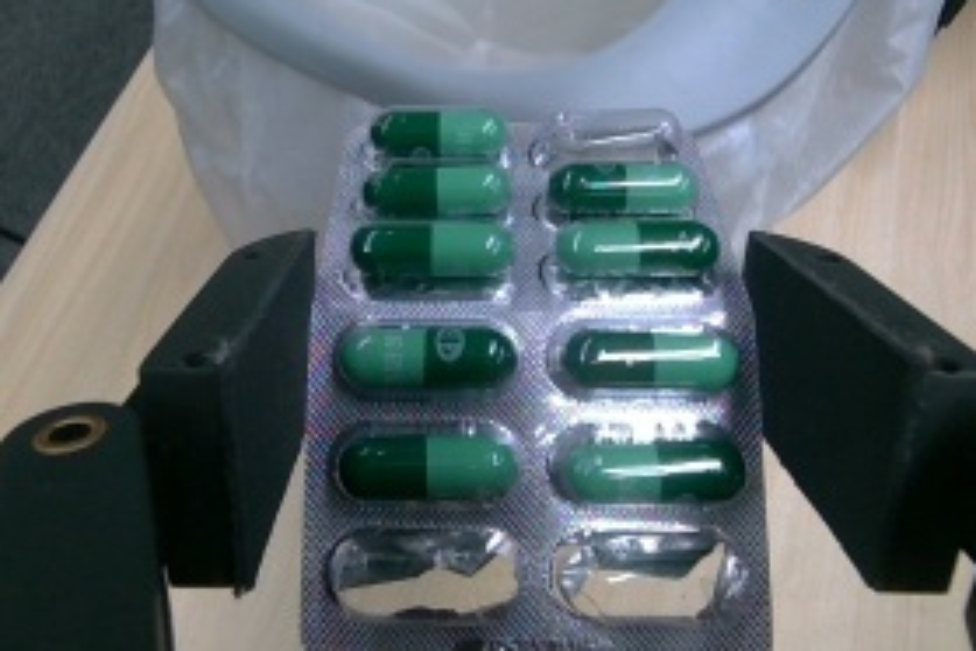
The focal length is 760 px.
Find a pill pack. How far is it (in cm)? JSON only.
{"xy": [533, 376], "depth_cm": 8.2}
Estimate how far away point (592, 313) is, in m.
0.086
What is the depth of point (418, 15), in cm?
29.9
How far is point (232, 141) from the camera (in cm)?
23.0
